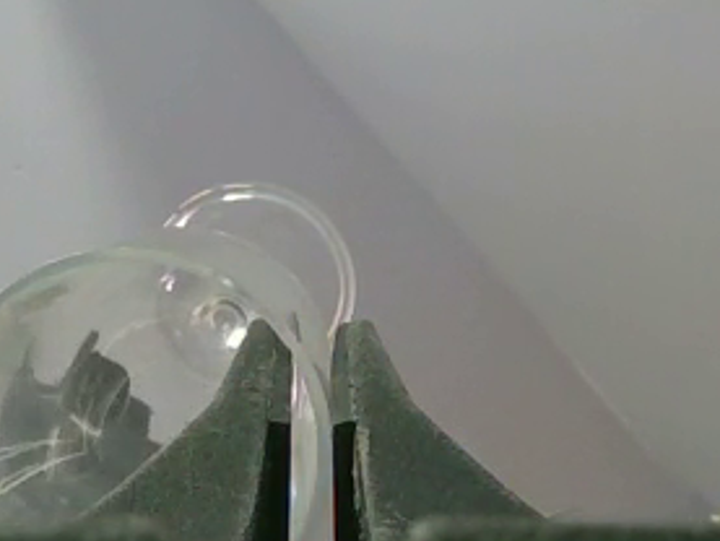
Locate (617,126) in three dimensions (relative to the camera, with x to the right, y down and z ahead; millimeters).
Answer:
(198, -112, 794)

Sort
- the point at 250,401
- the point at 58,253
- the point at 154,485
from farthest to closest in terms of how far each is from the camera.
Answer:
1. the point at 58,253
2. the point at 250,401
3. the point at 154,485

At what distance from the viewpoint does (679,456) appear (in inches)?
39.99

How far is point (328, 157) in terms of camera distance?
974mm

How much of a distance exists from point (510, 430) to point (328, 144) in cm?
32.3

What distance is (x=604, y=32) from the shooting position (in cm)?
74.5

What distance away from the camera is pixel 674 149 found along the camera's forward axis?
0.77 metres

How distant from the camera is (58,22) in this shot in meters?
0.90

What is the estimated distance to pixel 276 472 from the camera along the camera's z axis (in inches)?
3.66

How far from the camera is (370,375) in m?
0.12

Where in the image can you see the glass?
(84, 378)

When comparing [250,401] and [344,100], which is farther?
[344,100]

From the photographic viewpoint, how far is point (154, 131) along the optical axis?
3.002 feet

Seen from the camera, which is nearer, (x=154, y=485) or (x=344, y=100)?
(x=154, y=485)

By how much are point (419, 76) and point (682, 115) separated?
9.62 inches

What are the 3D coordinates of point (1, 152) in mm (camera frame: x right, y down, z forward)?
(-308, -102, 862)

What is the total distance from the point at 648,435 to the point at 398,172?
360mm

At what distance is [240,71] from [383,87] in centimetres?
13.6
